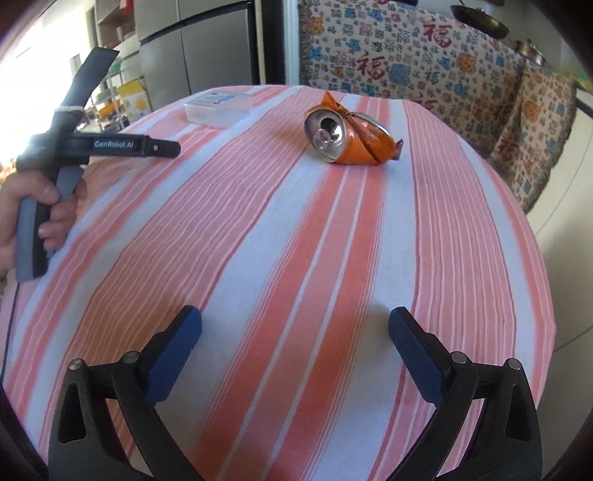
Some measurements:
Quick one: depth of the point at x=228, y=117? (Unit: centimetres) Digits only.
25

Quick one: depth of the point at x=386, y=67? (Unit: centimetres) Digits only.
63

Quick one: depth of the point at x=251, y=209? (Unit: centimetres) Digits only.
15

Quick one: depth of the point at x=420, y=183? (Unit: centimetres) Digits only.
17

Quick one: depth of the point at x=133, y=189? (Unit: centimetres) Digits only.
18

